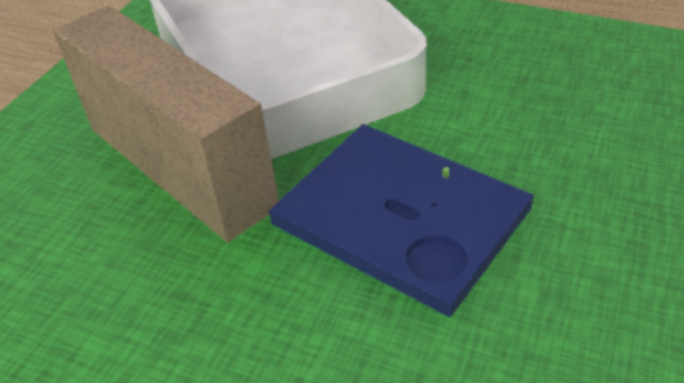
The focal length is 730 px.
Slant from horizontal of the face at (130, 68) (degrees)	0
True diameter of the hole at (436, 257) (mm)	42
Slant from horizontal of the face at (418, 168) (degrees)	0
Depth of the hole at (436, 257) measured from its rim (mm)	7
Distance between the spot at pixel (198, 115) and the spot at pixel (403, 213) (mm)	163
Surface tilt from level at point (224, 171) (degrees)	90
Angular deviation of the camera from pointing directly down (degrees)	46
